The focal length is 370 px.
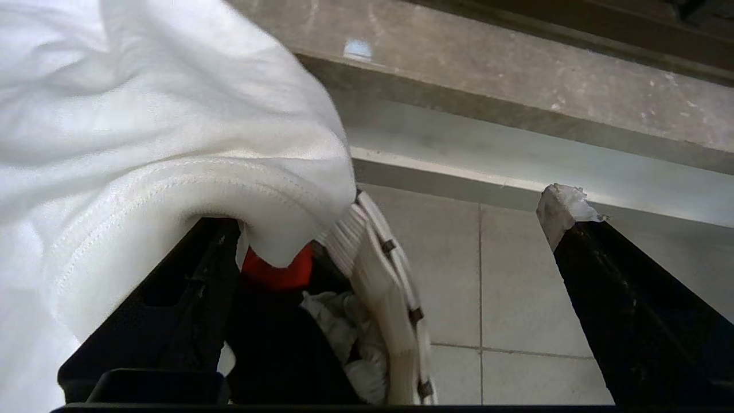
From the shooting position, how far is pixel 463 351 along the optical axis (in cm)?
54.0

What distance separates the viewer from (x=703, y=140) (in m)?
0.389

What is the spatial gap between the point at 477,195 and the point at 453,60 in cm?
27.5

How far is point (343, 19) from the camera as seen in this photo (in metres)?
0.340

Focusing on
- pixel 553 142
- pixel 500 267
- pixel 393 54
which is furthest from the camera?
pixel 500 267

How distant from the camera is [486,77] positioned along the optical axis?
0.356 meters

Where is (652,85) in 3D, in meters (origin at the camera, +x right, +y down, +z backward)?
(0.299, -0.126, -0.394)

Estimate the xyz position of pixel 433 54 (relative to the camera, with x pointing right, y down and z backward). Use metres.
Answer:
(0.060, -0.141, -0.351)

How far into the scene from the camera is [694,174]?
49.1 centimetres

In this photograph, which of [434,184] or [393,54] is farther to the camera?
[434,184]

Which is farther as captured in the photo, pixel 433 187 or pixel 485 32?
pixel 433 187

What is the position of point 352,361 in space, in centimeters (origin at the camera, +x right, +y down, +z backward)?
(-1.1, 10.4, -24.9)

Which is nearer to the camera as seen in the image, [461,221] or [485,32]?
[485,32]

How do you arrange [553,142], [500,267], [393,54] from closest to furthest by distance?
[393,54], [553,142], [500,267]

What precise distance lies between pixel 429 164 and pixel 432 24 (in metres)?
0.210

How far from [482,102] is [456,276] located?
0.296 m

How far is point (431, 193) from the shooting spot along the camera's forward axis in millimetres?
586

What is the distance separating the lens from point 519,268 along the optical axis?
593 mm

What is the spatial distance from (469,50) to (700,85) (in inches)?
10.59

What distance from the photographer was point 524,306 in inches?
22.71

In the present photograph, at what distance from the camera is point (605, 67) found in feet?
1.272

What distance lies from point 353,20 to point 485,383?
1.623 feet

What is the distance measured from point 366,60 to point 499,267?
0.397 meters
